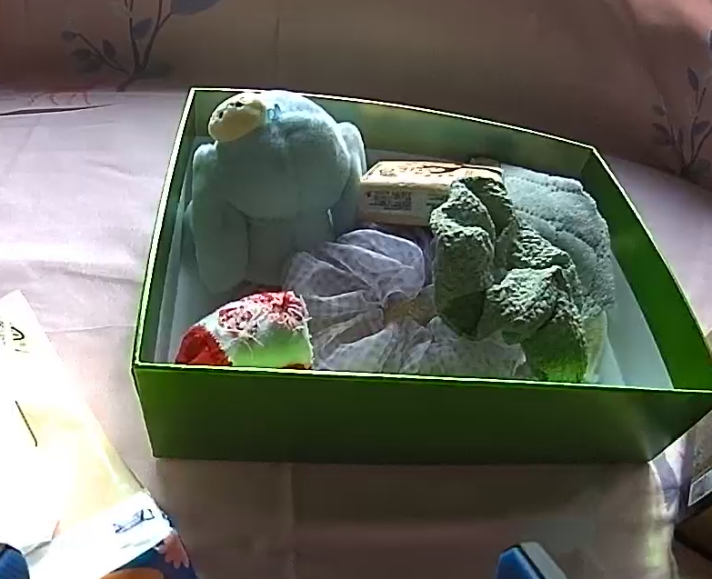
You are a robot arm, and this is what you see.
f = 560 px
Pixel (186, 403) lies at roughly 18.9cm from the camera.
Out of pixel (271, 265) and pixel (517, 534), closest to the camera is pixel (517, 534).
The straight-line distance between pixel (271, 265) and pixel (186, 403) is 9.8cm.
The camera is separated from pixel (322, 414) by 20.2cm.
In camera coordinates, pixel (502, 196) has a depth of 25.0cm.
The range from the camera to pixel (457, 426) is 22.0cm.
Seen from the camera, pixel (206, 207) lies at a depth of 26.0cm.
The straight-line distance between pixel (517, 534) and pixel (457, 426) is 6.5cm.
